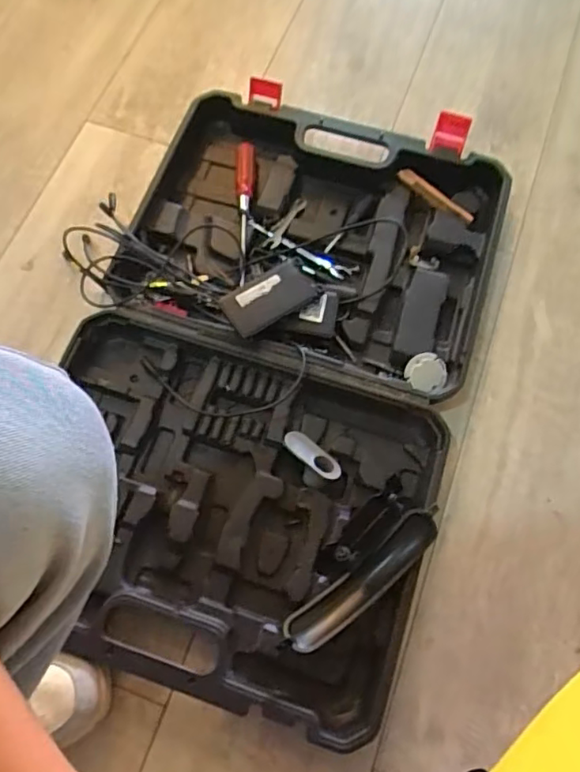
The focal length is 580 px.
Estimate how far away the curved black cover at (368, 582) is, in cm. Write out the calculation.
Edges: (290, 646), (433, 520)
Actual size parallel to the image plane: about 18.3 cm
Size in the image = sqrt((433 - 290)^2 + (646 - 520)^2) = 191 px
Depth = focal length * actual size / size in the image = 580 * 18.3 / 191 = 55.6 cm
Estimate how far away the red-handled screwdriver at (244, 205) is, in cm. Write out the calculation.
Edges: (245, 142), (244, 284)
Actual size parallel to the image plane: about 17.4 cm
Size in the image = sqrt((245 - 244)^2 + (284 - 142)^2) = 142 px
Depth = focal length * actual size / size in the image = 580 * 17.4 / 142 = 71.1 cm
